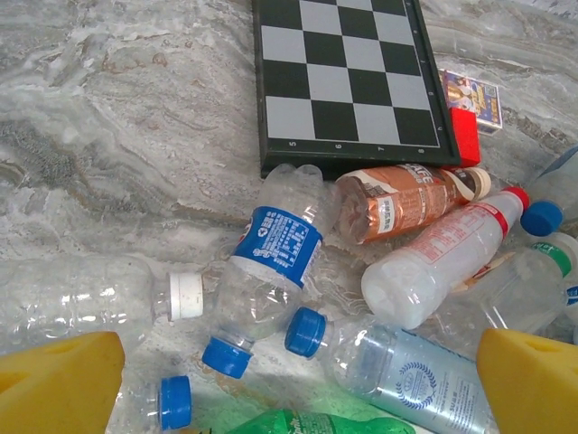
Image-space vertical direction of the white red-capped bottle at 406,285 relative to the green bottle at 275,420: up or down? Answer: up
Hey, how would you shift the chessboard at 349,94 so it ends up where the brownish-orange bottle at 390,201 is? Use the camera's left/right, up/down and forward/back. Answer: 22 mm right, then 99 mm down, then 55 mm back
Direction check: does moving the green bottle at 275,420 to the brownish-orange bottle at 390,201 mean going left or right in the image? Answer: right
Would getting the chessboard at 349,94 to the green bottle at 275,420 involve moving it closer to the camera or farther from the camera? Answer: closer
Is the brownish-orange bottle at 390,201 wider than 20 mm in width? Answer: yes
